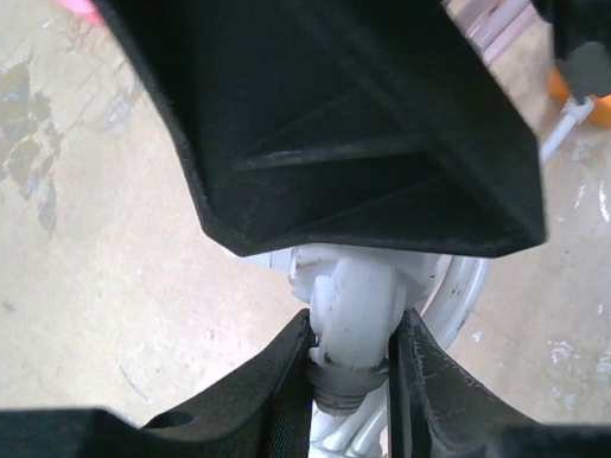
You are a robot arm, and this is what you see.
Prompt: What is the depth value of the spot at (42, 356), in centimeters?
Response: 34.1 cm

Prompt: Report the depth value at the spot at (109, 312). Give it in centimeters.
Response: 33.1 cm

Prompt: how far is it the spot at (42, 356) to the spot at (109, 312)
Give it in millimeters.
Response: 52 mm

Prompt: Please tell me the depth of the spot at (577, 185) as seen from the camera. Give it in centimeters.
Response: 26.0 cm

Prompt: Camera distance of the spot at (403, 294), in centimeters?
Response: 11.1 cm

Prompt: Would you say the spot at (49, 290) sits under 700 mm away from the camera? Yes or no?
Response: yes

